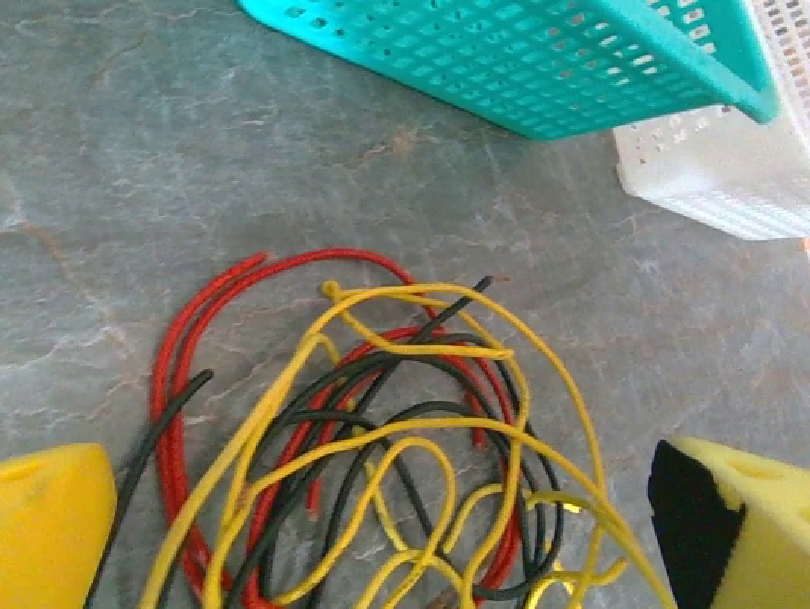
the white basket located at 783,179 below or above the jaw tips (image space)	above
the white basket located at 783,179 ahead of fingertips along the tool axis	226 mm
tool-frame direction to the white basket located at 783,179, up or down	down
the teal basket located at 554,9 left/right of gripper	right
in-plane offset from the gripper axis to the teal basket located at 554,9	58 mm right and 58 mm up
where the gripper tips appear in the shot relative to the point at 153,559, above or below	above
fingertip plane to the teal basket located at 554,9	145 mm
